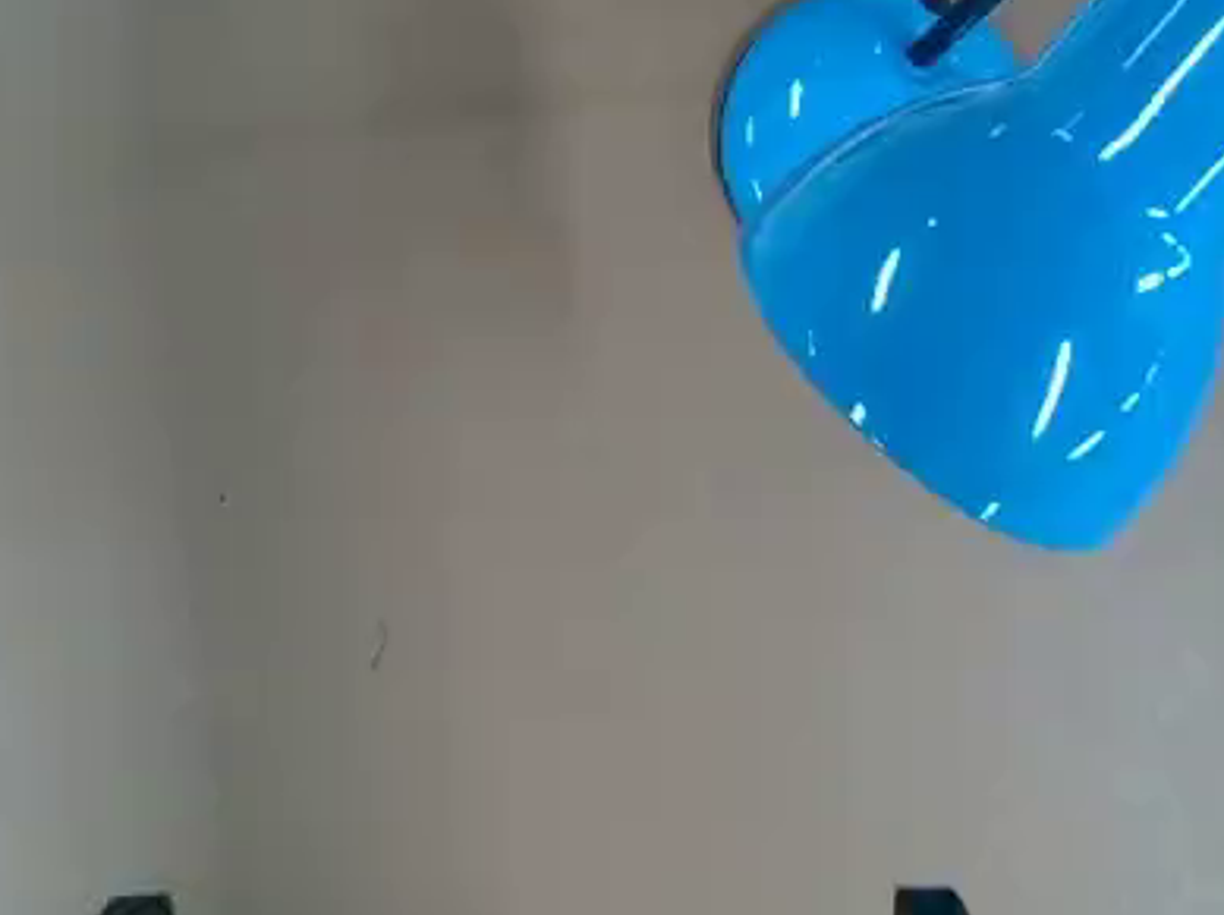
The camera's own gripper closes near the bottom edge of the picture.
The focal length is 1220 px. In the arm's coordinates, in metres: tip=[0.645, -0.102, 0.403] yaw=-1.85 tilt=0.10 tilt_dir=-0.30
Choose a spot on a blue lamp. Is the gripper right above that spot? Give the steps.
Blue lamp: at (992, 246)
Going straight down, the gripper lands at: (598, 583)
Offset right in the image: about 0.079 m
Offset up in the image: about 0.094 m
Image right, in the arm's axes = (cos(yaw), sin(yaw)) = (cos(-1.85), sin(-1.85)) = (-0.276, -0.961)
Image up, in the arm's axes = (-sin(yaw), cos(yaw)) = (0.961, -0.276)
Move = offset right * image right + offset up * image up = 0.079 * (-0.276, -0.961) + 0.094 * (0.961, -0.276) = (0.069, -0.102) m
New position = tip + move = (0.645, -0.102) + (0.069, -0.102) = (0.714, -0.204) m
Distance to move = sqrt(0.069^2 + (-0.102)^2) = 0.123 m
Lined up (within 0.02 m)? 0.123 >= 0.02, so no
